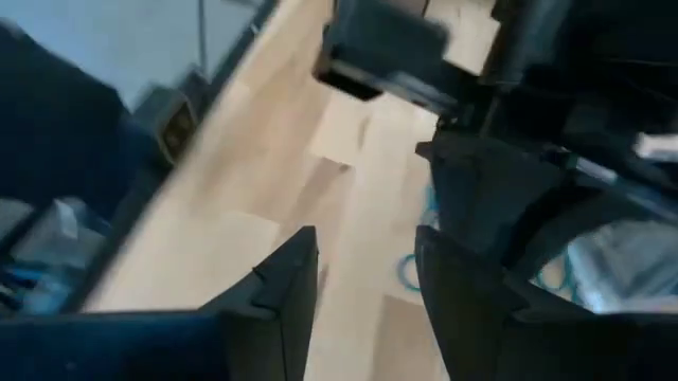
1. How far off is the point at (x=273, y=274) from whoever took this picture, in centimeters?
7.2cm
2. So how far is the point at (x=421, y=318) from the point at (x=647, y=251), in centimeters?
19.7cm
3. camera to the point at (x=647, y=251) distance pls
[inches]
10.9in
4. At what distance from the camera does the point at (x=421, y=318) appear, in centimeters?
24.9cm
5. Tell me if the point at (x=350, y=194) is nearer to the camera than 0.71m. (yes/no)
yes
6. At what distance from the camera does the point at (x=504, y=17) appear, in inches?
5.3in
